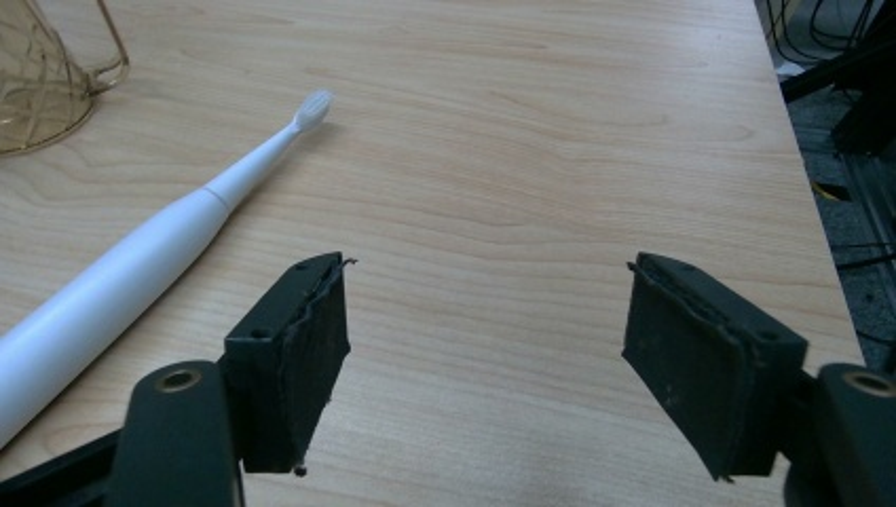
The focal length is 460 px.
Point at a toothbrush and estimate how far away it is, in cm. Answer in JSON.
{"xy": [58, 341], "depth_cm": 15.5}
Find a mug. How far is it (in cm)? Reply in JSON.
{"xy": [51, 89], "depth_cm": 23.8}
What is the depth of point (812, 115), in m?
1.223
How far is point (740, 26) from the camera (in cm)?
30.5
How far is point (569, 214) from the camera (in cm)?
20.7
